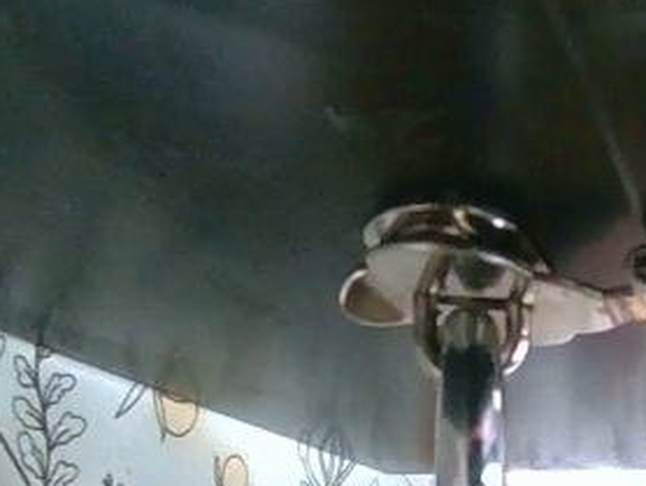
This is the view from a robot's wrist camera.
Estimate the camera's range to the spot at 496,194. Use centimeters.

6.5

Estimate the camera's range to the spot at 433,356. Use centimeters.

7.2

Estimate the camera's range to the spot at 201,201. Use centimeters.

7.3

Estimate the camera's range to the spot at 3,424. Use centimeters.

10.1

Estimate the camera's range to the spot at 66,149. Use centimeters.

6.8

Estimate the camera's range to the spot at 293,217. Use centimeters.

7.3

